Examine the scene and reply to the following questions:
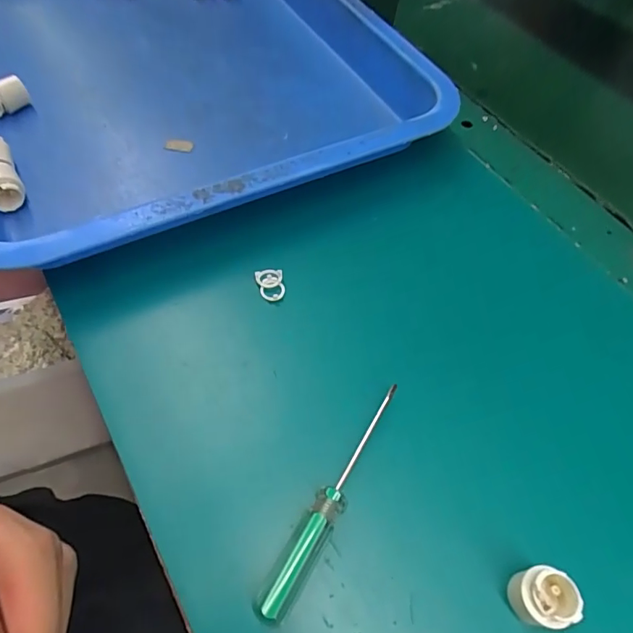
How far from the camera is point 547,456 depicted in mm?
310

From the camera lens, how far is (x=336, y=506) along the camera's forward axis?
21.4 centimetres

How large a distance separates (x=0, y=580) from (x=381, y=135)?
288mm

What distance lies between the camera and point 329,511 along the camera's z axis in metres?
0.21

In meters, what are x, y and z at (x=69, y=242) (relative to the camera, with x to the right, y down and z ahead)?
(-0.127, -0.038, 0.241)

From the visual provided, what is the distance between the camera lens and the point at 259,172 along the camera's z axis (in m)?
0.28

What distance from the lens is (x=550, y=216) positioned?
33.8 cm

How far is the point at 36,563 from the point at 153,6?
18.35 inches

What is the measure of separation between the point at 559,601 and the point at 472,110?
342 mm

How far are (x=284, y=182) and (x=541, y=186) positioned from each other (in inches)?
7.81

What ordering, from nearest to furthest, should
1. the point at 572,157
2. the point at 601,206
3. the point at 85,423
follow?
the point at 601,206 → the point at 85,423 → the point at 572,157

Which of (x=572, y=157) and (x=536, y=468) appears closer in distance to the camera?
(x=536, y=468)

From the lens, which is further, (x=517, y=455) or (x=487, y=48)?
(x=487, y=48)

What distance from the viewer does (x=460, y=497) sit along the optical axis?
312 mm

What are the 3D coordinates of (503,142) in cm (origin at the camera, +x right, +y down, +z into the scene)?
(14.8, -13.8, 37.8)

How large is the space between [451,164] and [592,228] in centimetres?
10.6

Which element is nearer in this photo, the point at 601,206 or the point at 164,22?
the point at 601,206

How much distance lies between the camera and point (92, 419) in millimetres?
594

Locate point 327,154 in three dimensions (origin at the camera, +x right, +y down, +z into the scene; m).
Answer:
(0.007, -0.099, 0.291)

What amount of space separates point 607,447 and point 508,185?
18.9cm

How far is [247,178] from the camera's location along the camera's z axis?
0.899 ft

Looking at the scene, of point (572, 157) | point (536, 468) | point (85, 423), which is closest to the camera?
point (536, 468)

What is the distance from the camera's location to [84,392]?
23.56 inches
